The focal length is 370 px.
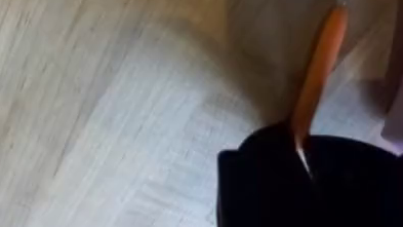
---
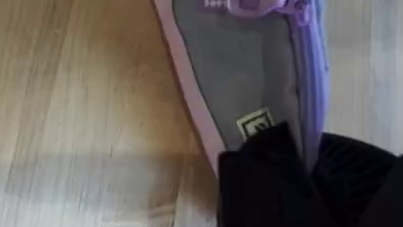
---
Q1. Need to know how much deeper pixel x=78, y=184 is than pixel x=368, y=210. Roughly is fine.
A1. 4 inches.

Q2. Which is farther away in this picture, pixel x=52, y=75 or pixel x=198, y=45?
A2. Pixel x=52, y=75.

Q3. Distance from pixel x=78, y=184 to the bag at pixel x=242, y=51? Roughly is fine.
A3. 5 inches.

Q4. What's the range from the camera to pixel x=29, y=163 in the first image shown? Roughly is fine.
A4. 9 inches.

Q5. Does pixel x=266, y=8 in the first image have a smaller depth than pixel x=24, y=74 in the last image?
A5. Yes.

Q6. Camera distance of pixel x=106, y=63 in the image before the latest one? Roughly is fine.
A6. 7 inches.

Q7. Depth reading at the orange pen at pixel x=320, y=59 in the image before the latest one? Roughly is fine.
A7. 7 inches.

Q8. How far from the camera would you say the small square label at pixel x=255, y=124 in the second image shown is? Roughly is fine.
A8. 8 inches.

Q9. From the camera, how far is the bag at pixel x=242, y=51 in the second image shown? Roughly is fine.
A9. 8 inches.

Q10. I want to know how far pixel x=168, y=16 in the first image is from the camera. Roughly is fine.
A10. 7 inches.

